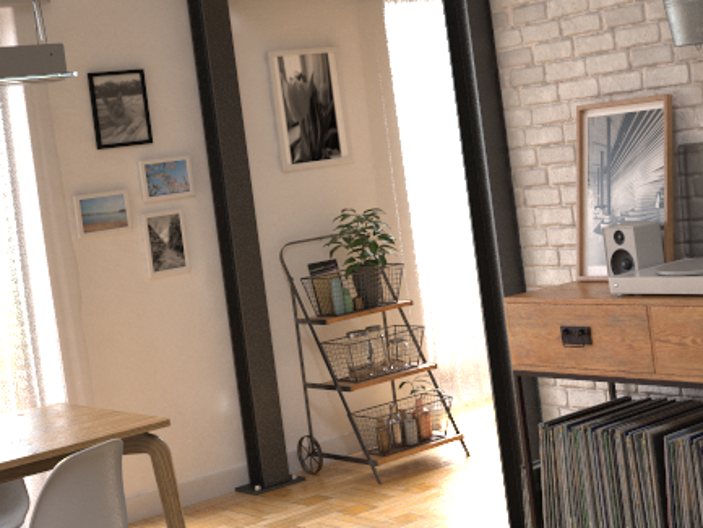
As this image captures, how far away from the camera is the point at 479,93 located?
5065 millimetres

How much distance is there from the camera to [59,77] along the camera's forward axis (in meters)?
4.56

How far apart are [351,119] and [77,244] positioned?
5.11 feet

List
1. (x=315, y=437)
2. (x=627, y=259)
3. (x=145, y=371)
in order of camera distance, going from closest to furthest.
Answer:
(x=627, y=259)
(x=145, y=371)
(x=315, y=437)

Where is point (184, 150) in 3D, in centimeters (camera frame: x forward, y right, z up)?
(665, -76, 52)

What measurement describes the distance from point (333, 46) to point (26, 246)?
1.84m

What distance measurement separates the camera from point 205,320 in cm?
671

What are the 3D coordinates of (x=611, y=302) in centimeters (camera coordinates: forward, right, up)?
(418, 76, -12)

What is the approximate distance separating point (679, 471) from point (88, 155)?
327 centimetres

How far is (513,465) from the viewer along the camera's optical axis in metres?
5.31

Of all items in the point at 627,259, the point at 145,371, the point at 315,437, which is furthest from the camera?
the point at 315,437

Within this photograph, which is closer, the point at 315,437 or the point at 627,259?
the point at 627,259

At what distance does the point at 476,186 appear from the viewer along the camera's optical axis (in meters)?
5.22

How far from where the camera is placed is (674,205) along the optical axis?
4514 mm

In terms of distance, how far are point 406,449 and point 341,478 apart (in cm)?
33

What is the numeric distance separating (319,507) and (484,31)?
226 centimetres

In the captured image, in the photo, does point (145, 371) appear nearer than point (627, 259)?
No

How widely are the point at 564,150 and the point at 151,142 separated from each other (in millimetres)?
2311

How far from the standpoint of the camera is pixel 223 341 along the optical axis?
6763 mm

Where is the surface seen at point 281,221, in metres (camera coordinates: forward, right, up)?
(6.94, -0.33, 0.20)

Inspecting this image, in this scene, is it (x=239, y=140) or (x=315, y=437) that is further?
(x=315, y=437)

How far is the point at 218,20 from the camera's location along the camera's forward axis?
21.5ft

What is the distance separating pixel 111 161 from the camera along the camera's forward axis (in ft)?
21.2
